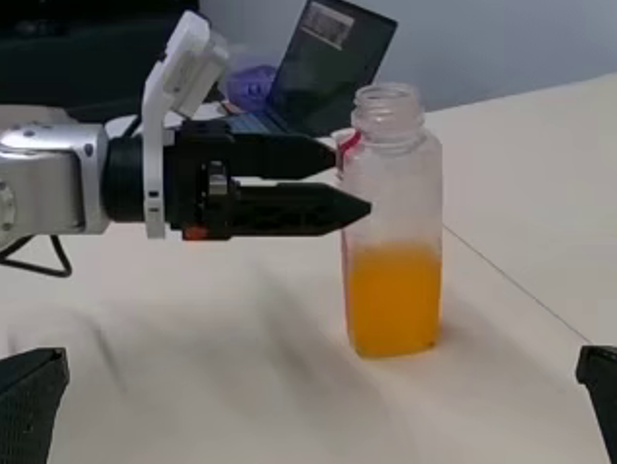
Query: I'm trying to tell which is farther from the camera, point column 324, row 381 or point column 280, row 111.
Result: point column 280, row 111
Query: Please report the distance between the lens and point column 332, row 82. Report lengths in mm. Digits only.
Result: 1024
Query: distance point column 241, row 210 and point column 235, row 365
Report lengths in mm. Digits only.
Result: 112
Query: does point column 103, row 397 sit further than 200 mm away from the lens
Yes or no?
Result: Yes.
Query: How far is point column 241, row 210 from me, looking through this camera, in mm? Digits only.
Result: 388
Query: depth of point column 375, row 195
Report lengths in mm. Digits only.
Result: 406
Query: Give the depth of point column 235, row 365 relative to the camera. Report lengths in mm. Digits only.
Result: 453
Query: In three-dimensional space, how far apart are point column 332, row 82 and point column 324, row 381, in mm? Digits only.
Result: 652
